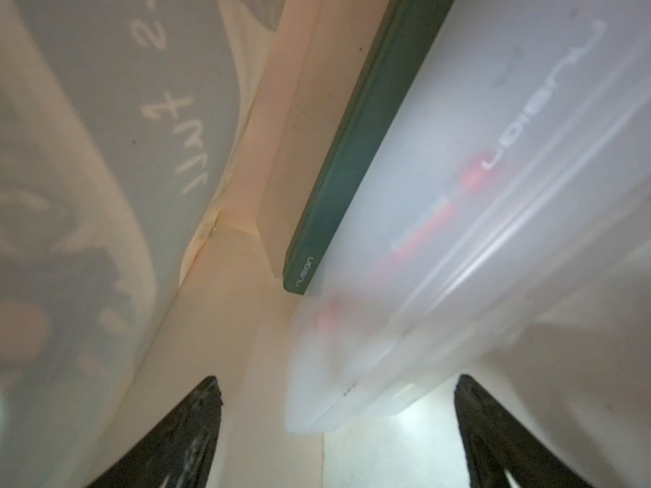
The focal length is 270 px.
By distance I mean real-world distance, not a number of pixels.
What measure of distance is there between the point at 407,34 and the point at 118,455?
205 millimetres

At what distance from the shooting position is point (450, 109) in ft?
0.259

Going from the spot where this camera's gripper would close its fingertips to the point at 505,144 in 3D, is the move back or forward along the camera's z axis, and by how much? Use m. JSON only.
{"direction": "back", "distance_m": 0.034}

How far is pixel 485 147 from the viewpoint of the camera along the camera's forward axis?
0.067 m

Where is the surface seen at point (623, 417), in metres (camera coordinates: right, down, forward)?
(0.091, 0.049, 0.081)

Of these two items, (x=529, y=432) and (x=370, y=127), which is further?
(x=370, y=127)

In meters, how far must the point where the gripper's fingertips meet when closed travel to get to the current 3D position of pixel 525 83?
0.099

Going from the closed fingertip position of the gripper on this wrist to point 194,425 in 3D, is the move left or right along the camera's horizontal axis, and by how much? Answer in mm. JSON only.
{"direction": "left", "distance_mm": 43}

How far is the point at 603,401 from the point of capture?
0.085 meters

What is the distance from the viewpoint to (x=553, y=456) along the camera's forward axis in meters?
0.063

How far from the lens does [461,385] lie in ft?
0.299

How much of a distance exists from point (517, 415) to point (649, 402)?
4.0cm

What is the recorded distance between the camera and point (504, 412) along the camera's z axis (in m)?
0.075

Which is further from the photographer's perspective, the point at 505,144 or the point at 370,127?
the point at 370,127

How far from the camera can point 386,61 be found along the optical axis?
9.6 centimetres

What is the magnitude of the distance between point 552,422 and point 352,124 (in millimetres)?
127

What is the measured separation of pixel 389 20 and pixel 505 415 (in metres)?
0.119

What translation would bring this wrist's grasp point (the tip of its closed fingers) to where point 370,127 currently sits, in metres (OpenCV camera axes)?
(0.015, -0.093, 0.015)

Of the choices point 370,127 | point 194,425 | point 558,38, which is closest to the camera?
point 558,38

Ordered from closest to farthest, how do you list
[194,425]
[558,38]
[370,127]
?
[558,38] < [194,425] < [370,127]

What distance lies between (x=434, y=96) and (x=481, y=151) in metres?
0.030

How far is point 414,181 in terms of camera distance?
91mm

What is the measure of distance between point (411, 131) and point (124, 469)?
11.9 cm

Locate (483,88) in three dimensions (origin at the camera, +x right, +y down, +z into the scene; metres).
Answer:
(0.040, -0.037, 0.068)

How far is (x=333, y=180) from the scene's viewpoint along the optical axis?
126 millimetres

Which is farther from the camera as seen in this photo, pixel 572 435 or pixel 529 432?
pixel 572 435

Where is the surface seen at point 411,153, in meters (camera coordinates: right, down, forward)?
(0.030, -0.029, 0.094)
